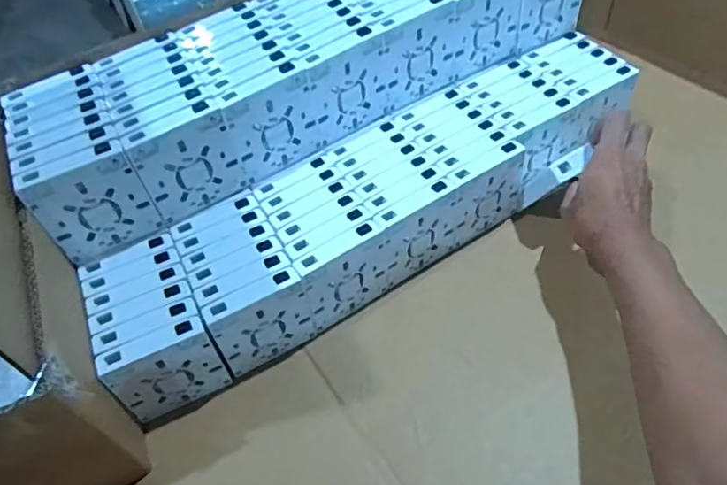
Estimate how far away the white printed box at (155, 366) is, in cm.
45.6
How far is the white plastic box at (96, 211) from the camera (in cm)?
45.8
